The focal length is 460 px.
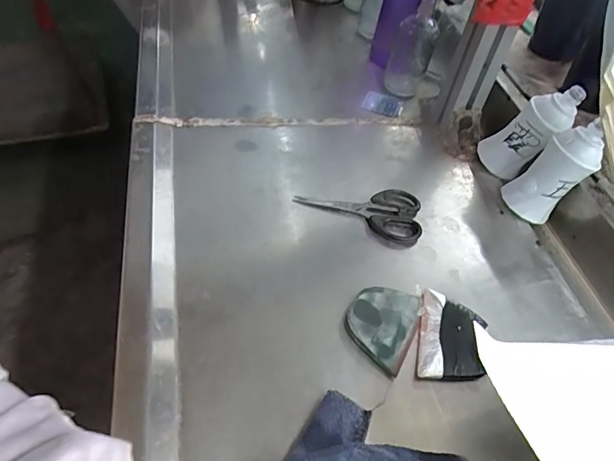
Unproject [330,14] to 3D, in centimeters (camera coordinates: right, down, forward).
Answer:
(4.2, -38.0, 80.9)

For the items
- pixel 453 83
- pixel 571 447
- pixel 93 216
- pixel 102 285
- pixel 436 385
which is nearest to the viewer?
pixel 571 447

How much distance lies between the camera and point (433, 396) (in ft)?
1.192

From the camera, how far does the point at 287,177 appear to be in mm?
512

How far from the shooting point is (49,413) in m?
0.267

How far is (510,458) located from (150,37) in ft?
2.482

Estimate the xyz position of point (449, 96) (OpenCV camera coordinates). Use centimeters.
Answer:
(18.0, -16.9, 57.9)

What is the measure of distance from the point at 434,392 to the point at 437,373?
1.5cm

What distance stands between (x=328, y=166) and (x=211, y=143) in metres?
0.146

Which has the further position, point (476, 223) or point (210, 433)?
point (476, 223)

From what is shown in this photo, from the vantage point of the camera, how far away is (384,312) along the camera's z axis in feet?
1.309

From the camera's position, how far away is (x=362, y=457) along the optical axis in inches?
11.05

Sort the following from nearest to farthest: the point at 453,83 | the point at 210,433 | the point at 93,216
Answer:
the point at 210,433
the point at 453,83
the point at 93,216

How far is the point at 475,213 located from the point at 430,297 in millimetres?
143

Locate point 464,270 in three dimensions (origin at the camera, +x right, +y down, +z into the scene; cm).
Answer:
(15.7, 4.0, 45.8)

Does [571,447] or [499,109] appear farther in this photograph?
[499,109]

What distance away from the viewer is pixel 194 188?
22.45 inches

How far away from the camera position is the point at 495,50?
1.720 ft

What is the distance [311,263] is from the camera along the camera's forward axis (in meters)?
0.488

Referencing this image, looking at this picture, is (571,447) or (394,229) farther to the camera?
(394,229)

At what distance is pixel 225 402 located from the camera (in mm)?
339

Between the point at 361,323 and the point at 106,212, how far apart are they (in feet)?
3.337

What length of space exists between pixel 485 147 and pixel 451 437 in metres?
0.361
